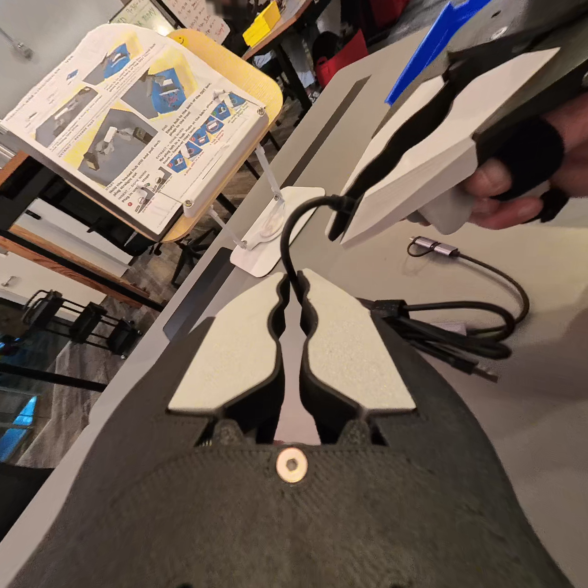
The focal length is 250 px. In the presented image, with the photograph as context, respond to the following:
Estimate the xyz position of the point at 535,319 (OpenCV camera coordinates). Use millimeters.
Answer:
(215, 22, 219)

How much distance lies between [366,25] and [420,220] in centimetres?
370.0

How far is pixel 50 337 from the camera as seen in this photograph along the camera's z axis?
4.04m

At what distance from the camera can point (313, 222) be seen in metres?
0.47

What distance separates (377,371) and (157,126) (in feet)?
1.65

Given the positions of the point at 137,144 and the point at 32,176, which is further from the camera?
the point at 32,176

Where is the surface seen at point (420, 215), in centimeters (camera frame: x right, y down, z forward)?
(8.3, -5.1, 16.2)

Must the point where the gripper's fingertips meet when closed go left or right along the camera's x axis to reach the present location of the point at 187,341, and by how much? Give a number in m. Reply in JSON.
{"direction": "left", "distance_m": 0.036}

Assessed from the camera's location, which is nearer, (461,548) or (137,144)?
(461,548)

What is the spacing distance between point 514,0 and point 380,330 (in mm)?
172

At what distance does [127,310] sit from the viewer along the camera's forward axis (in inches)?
108.89

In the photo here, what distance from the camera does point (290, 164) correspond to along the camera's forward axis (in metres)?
0.65

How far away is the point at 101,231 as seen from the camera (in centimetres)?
170.2

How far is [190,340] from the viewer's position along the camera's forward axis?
0.273ft

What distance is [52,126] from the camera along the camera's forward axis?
405 millimetres

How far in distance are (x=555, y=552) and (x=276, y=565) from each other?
242mm

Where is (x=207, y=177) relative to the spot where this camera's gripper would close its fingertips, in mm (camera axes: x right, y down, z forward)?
(-131, -166, 231)

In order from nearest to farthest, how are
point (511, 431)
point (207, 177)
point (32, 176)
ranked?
point (511, 431), point (207, 177), point (32, 176)

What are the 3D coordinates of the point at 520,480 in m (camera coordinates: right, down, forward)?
(0.165, 0.136, 0.180)

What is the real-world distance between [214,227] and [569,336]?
8.669 ft

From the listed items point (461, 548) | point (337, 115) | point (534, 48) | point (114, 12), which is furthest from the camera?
point (114, 12)

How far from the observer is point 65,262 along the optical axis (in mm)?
1560

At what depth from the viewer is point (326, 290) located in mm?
108

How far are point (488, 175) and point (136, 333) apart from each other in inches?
103.34

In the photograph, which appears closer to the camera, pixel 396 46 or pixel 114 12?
pixel 396 46

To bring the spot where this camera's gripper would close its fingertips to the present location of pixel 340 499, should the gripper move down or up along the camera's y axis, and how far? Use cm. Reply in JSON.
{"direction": "down", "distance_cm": 4.7}

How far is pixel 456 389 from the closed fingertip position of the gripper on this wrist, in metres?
0.20
